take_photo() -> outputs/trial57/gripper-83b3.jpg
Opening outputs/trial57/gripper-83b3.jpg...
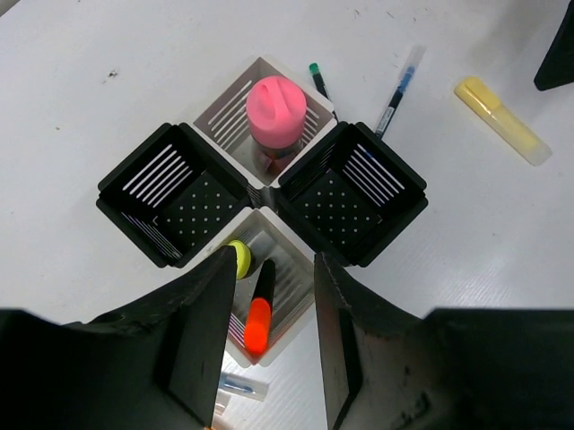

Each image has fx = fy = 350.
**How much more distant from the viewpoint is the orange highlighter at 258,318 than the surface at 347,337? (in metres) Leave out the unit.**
0.183

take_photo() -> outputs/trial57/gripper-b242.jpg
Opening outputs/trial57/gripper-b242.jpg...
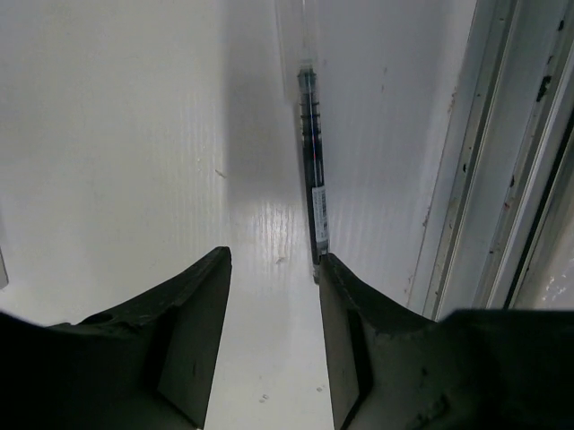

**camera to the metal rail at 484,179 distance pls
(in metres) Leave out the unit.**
0.176

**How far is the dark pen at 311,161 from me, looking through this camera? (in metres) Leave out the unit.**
0.169

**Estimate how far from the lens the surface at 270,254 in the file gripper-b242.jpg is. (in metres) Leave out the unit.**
0.198

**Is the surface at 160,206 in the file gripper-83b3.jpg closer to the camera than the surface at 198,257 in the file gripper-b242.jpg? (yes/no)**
no

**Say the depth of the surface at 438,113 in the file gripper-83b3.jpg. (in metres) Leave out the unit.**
0.376

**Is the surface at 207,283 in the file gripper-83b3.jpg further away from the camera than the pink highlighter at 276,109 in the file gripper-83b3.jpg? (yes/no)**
no

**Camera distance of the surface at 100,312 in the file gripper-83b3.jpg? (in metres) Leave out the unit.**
0.333

